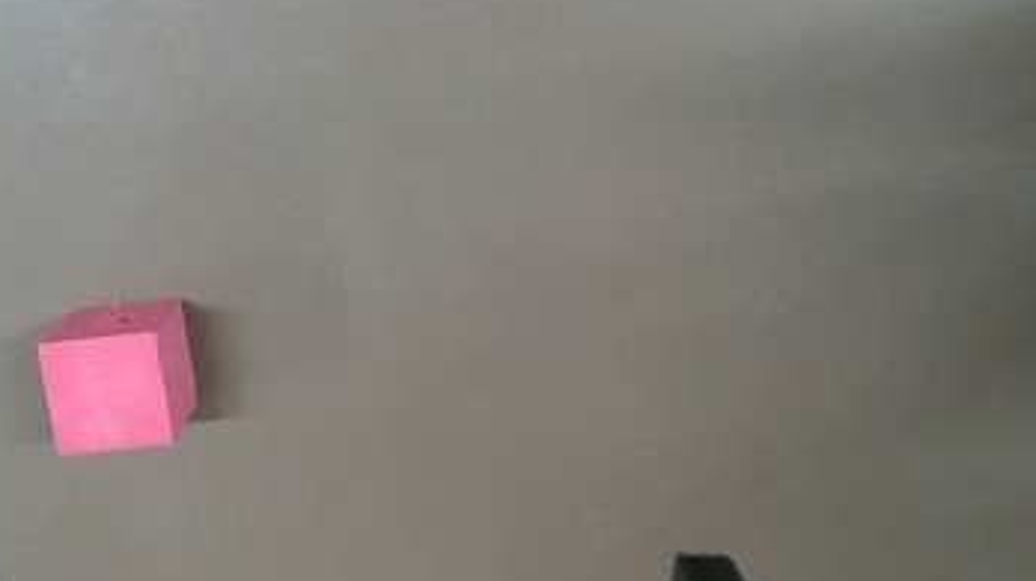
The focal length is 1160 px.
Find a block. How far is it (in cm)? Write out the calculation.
Position in the image: (120, 385)
Edges: (46, 385), (191, 369)
Size in pixels = √((191 - 46)² + (385 - 369)²) = 146 px
Physical size ≈ 7.2 cm
Depth = focal length × physical size / size in pixels = 1160 × 7.2 / 146 = 57.2 cm
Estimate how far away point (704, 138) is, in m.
0.603
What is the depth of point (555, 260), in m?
0.614
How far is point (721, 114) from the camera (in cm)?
60.1
